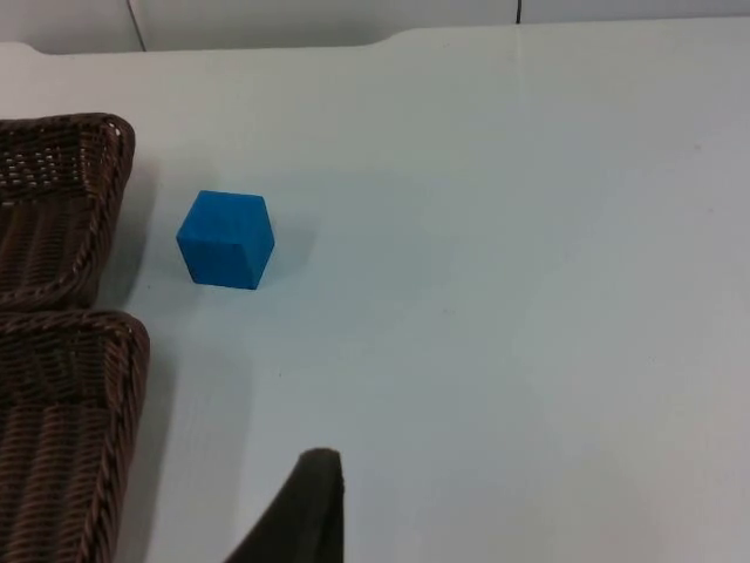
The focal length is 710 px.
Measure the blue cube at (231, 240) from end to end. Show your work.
Real size ≈ 7.3 cm
Opposite edges: (177, 235), (273, 244)
Apparent size = √((273 - 177)² + (244 - 235)²) = 96 px
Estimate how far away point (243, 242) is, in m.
0.485
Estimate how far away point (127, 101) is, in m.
0.685
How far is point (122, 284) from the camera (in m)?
0.532
